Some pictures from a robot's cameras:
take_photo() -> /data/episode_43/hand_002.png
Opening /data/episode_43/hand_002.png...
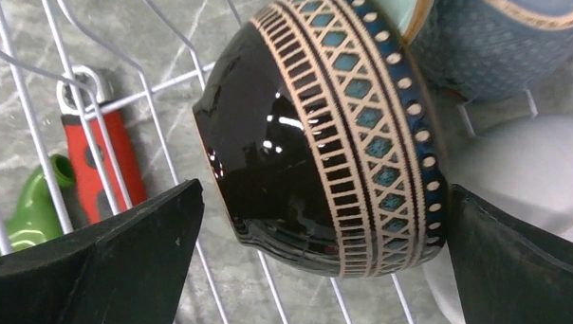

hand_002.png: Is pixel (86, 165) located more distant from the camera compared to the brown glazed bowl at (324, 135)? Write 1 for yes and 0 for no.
1
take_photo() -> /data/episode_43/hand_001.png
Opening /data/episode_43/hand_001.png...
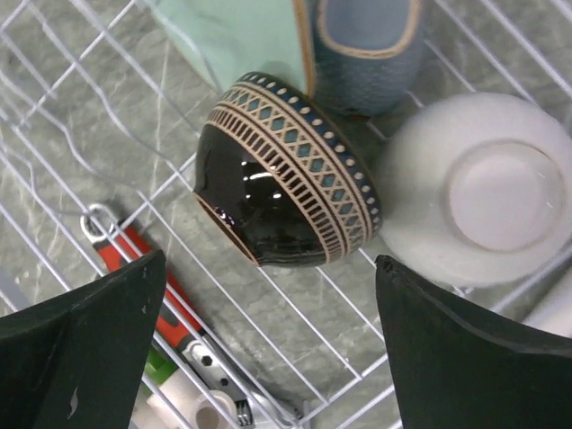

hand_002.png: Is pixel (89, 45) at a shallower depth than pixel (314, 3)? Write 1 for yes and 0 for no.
0
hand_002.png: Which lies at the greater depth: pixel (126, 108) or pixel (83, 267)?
Pixel (126, 108).
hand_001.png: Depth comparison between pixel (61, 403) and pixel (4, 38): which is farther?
Pixel (4, 38).
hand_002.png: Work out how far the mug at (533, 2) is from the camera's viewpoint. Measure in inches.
Around 4.0in.
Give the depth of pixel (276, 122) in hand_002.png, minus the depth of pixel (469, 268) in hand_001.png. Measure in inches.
-3.8in.
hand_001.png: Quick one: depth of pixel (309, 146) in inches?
Around 6.5in.
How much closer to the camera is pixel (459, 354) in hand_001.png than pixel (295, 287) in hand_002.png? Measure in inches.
6.4in.
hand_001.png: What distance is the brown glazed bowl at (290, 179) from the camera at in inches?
Around 6.5in.
